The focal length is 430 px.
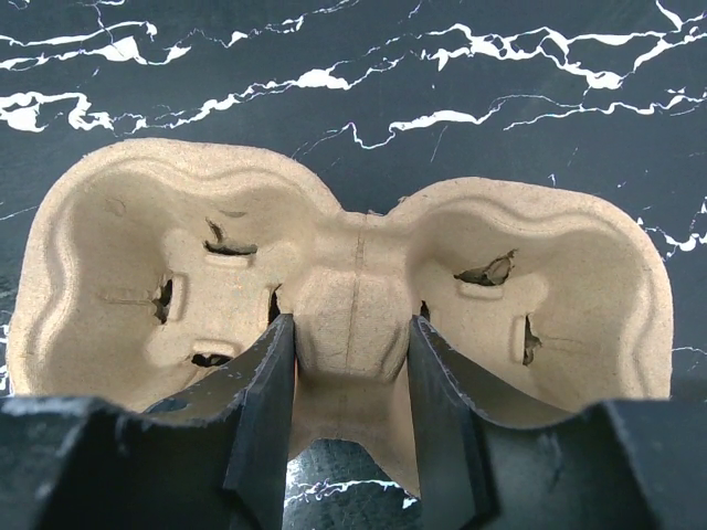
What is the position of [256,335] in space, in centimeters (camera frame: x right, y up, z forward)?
(-4.0, -2.6, 17.4)

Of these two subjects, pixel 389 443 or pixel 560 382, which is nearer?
pixel 389 443

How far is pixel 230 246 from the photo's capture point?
176 millimetres

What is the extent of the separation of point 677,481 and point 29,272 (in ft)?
0.541

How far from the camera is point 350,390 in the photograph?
13.7cm

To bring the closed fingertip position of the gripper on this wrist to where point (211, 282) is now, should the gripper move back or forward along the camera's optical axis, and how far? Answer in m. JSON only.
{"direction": "forward", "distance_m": 0.027}

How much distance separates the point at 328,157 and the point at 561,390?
0.154 metres

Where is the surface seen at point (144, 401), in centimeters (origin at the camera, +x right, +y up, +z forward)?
(-7.6, -4.7, 15.3)

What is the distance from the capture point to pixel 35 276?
0.135 m

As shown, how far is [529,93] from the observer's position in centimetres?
24.3

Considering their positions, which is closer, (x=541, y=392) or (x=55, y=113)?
(x=541, y=392)

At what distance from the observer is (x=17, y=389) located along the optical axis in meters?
0.131

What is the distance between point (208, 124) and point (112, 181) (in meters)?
0.097

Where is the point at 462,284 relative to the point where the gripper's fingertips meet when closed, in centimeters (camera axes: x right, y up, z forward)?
(4.4, 1.3, 2.7)

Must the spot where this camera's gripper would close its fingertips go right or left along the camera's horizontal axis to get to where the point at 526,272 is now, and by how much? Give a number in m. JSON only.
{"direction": "right", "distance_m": 0.068}

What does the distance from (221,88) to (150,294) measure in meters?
0.125

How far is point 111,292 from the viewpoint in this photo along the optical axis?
151 mm

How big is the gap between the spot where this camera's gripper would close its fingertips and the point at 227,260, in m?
0.062

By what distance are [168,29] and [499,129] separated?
19.1 cm

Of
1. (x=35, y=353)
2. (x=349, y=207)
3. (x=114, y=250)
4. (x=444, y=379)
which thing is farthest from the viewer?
(x=349, y=207)

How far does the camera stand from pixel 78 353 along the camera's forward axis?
0.142 m

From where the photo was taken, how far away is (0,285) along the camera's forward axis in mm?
206

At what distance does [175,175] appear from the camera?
14.3cm

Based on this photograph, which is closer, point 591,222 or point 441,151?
point 591,222

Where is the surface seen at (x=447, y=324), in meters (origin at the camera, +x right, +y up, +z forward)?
(0.037, -0.022, 0.177)

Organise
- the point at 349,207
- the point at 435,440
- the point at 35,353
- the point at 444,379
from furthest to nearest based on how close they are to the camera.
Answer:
the point at 349,207
the point at 35,353
the point at 444,379
the point at 435,440
